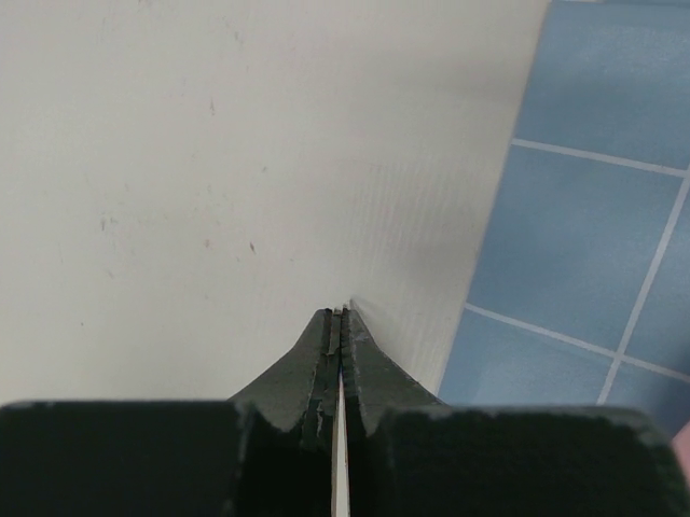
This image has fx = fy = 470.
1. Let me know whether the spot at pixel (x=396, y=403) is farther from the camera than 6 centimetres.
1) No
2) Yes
2) Yes
